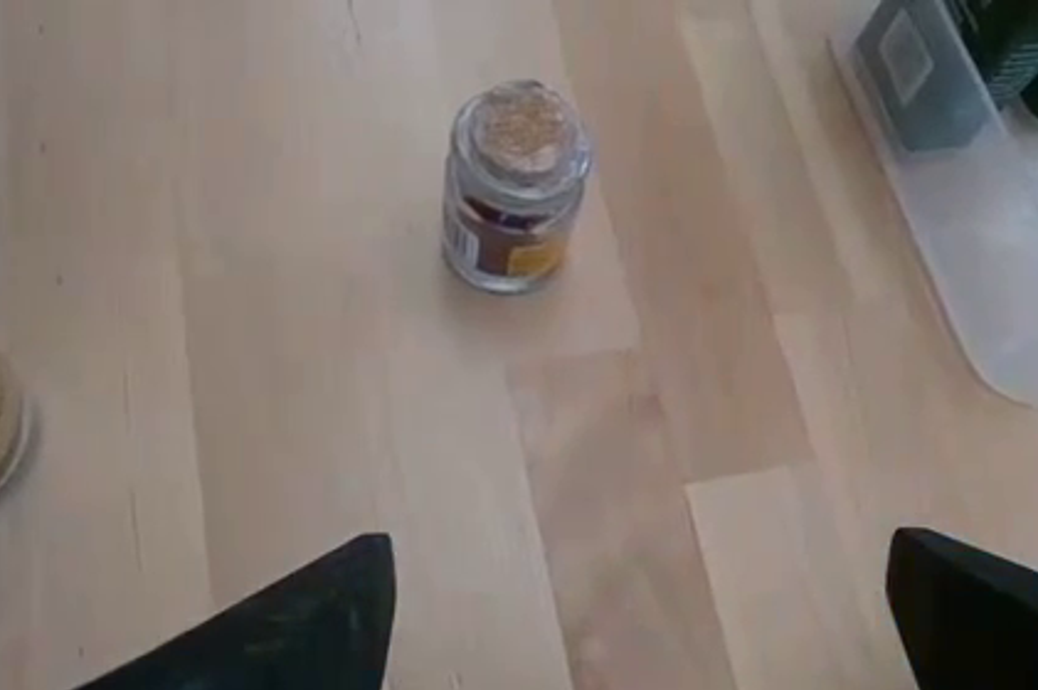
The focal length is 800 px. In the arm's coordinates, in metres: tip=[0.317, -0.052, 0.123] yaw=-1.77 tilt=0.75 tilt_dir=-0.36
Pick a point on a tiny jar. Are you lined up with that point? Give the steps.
Tiny jar: at (519, 161)
Spot straight below the gripper: (529, 672)
Error right in the picture: about -0.012 m
Error up in the picture: about 0.124 m
Picture right, in the arm's axes = (cos(yaw), sin(yaw)) = (cos(-1.77), sin(-1.77)) = (-0.198, -0.980)
Picture up, in the arm's axes = (-sin(yaw), cos(yaw)) = (0.980, -0.198)
Move = error right * picture right + error up * picture up = -0.012 * (-0.198, -0.980) + 0.124 * (0.980, -0.198) = (0.124, -0.013) m
Goal = tip + move = (0.317, -0.052) + (0.124, -0.013) = (0.441, -0.065) m
Length of the move = sqrt(0.124^2 + (-0.013)^2) = 0.125 m
Lined up (within 0.02 m)? 0.125 >= 0.02, so no
